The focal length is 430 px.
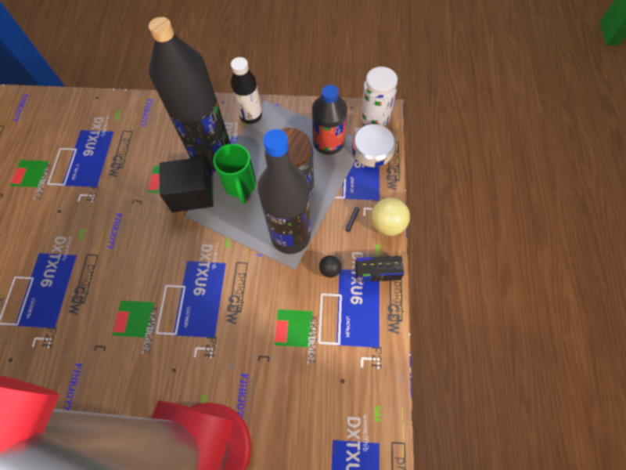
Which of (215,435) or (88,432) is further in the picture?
(215,435)

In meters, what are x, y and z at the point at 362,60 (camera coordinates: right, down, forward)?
(0.248, -0.870, 2.137)

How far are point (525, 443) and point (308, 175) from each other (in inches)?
50.61

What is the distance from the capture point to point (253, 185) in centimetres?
83.5

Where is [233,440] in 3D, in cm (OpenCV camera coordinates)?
(-11.9, 30.8, 64.1)

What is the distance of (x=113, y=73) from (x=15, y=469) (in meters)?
2.272

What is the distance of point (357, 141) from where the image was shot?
0.848 meters

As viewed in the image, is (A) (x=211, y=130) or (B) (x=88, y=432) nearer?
(B) (x=88, y=432)

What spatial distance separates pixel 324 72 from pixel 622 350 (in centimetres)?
171.7

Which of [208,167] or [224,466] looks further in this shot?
[208,167]

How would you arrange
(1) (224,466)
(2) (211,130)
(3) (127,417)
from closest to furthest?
(3) (127,417)
(1) (224,466)
(2) (211,130)

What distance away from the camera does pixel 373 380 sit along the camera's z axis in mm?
705

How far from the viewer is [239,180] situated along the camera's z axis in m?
0.772

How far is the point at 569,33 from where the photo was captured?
2.190 metres

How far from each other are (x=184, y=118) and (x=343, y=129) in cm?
29.3

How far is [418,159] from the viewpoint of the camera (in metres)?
1.902

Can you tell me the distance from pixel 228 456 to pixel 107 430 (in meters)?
0.320

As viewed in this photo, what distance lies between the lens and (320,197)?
2.753 ft

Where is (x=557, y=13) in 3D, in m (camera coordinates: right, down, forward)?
(1.283, -1.160, 2.246)

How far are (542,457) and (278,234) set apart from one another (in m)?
1.318

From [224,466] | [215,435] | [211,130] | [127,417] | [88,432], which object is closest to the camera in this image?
[88,432]

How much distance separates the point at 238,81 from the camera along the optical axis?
31.78 inches

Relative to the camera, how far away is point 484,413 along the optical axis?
1484 millimetres
